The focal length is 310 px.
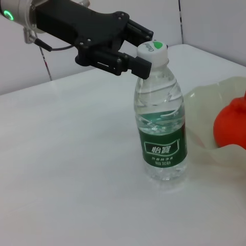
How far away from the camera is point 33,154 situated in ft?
1.781

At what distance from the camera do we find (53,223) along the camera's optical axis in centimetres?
39.1

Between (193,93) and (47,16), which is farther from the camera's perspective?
(193,93)

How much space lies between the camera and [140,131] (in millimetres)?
397

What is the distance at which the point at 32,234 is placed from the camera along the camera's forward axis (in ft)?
1.255

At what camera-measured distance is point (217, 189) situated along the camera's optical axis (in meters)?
0.384

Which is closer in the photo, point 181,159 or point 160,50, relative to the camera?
point 160,50

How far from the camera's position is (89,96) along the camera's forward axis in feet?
2.350

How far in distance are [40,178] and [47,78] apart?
441 mm

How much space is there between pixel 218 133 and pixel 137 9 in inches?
20.88

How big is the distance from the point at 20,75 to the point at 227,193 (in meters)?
0.637

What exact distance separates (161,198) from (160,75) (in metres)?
0.154

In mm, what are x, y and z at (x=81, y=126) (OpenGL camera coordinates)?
(-80, -6, -599)

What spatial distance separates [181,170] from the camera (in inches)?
16.18

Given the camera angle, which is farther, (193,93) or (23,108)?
(23,108)

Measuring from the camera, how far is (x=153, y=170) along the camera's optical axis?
16.26 inches

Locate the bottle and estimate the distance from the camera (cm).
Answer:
(163, 133), 37.8 cm

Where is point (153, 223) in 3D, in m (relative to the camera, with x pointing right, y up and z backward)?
(0.035, -0.116, -0.358)
